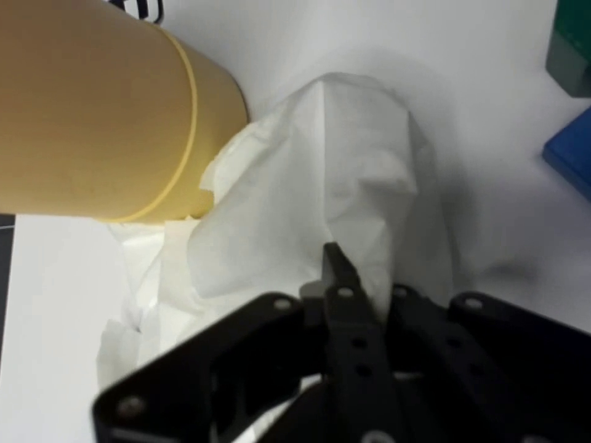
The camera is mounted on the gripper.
The crumpled white napkin seen at (283, 197) lies at roughly six inches from the camera.
Comparing how far the tan bottle seen at (49, 117) and the surface at (478, 140) are from the camera, the nearer is the tan bottle seen at (49, 117).
The camera depth at the surface at (29, 419) is twelve inches.
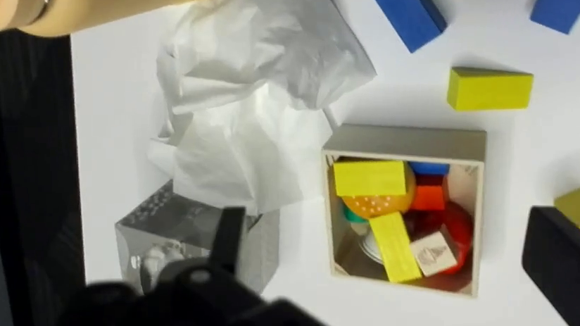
The surface at (530, 154) lies at roughly eighteen inches from the camera.
Comparing how far the surface at (23, 144) and the surface at (162, 243) are from the camera, the nearer is the surface at (162, 243).
The camera depth at the surface at (39, 63) is sixty-two inches.
